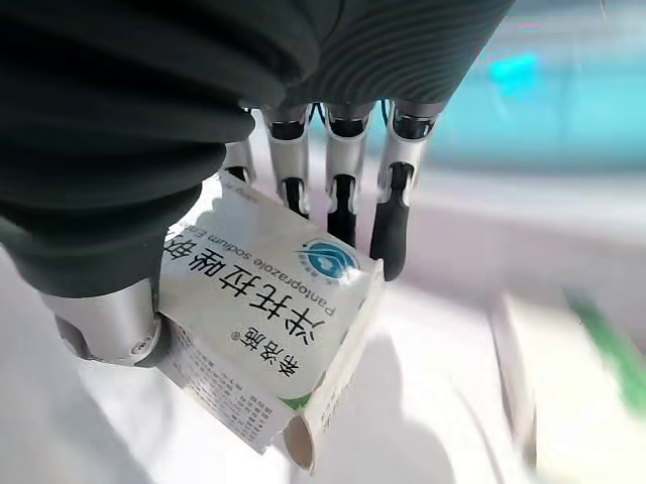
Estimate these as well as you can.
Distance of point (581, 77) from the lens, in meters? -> 0.136
